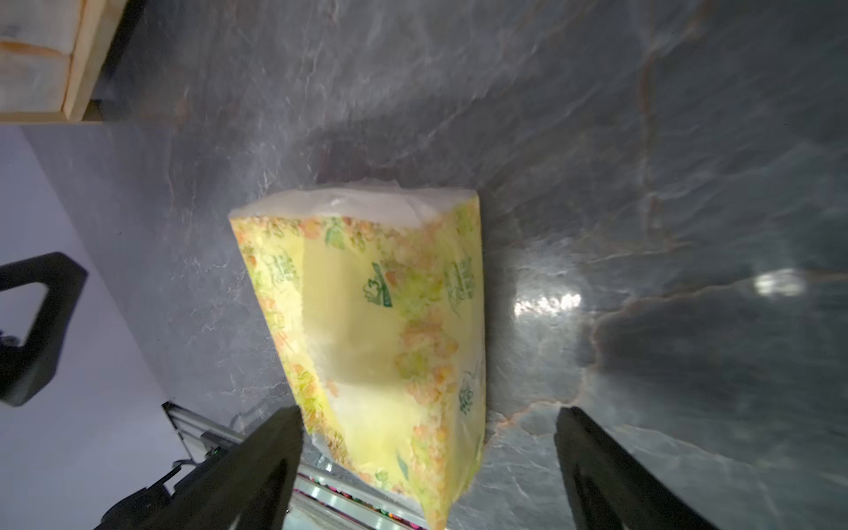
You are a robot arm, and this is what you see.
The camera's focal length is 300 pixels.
The axial distance from the jaws to the yellow-green tissue pack is 17 mm.
To line up with the yellow-green tissue pack, the gripper must shift left.
From the hand camera's perspective, the yellow-green tissue pack is offset from the gripper centerline by 48 mm up.
